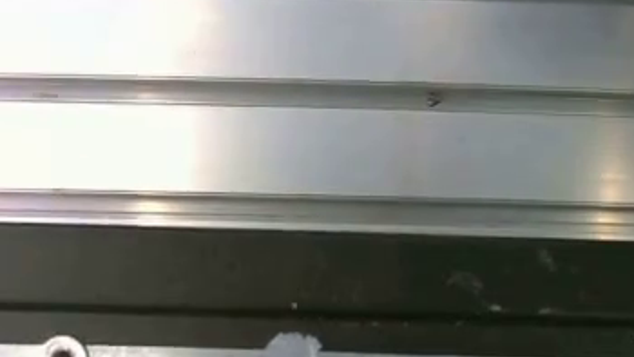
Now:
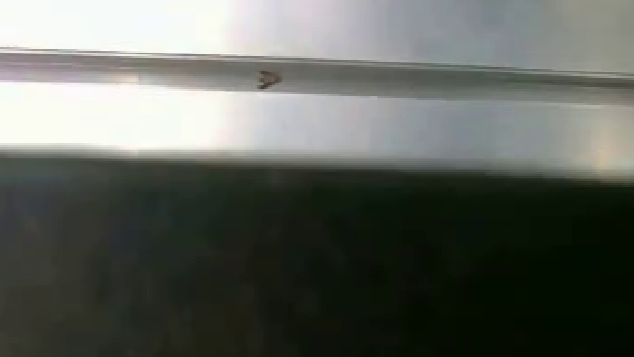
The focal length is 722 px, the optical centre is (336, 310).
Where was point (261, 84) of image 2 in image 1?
[430, 103]
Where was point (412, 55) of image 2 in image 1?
[549, 79]
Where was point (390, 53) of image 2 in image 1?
[532, 78]
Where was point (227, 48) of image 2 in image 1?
[403, 75]
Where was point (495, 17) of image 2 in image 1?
[615, 47]
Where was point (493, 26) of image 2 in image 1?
[613, 55]
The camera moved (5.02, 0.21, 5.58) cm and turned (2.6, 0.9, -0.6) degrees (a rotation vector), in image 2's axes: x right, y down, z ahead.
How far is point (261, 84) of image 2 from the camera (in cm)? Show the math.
In image 1: (430, 103)
Lens distortion: small
Corrected for the turn = (430, 103) rotated by (-2.6, -0.9, 0.6) degrees = (419, 139)
Disparity in x = 419 - 261 = 158 px
Pixels from centre = 419 - 336 = 83 px
Depth = (focal length × move right - pixels from centre × move ahead) / disparity = (722 × 5.02 - 83 × 5.58) / 158 = (3624.44 - 463.14) / 158 = 3161.3 / 158 = 20.0 cm
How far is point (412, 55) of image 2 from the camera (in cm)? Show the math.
In image 1: (549, 79)
Lens distortion: small
Corrected for the turn = (549, 79) rotated by (-2.6, -0.9, 0.6) degrees = (536, 118)
Disparity in x = 536 - 412 = 124 px
Pixels from centre = 536 - 336 = 200 px
Depth = (focal length × move right - pixels from centre × move ahead) / disparity = (722 × 5.02 - 200 × 5.58) / 124 = (3624.44 - 1116) / 124 = 2508.44 / 124 = 20.2 cm
